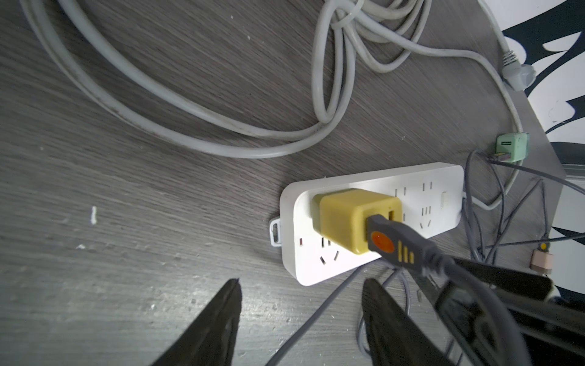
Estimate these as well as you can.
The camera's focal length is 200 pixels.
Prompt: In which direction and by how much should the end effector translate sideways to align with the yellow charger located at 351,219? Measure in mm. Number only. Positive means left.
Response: -30

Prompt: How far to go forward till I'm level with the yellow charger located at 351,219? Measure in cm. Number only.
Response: 3.0

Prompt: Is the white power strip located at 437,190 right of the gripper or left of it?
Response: right

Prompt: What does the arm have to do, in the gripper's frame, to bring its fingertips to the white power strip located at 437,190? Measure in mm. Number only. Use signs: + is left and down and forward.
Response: -152, 26, 130

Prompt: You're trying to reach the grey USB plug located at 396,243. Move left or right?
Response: right

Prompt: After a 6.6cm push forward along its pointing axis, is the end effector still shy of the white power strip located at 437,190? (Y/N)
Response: Y

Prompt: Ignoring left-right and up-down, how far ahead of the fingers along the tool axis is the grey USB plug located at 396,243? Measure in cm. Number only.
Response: 1.4

